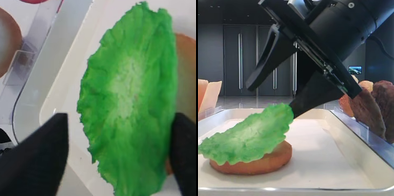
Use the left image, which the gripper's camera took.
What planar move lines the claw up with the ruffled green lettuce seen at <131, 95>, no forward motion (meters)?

right by 0.01 m and up by 0.01 m

